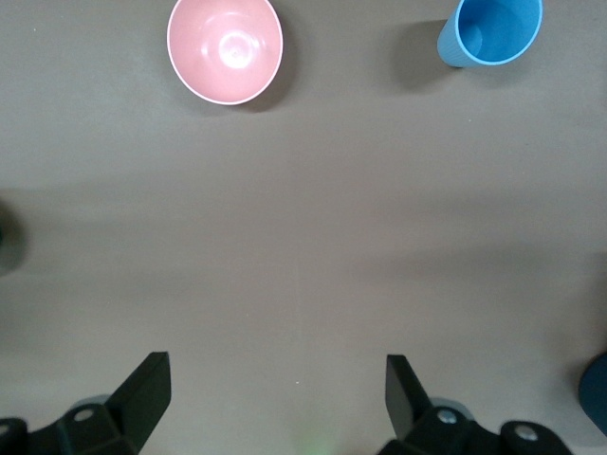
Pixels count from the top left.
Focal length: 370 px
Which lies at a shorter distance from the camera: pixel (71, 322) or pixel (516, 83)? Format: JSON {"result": "pixel (516, 83)"}
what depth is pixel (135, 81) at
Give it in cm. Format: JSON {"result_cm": 49.2}
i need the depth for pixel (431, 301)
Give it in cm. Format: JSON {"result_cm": 55.7}
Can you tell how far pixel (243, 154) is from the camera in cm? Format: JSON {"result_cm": 51.1}
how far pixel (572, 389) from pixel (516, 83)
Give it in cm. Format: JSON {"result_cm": 48.7}
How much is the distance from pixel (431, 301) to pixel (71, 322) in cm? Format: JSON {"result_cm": 57.8}
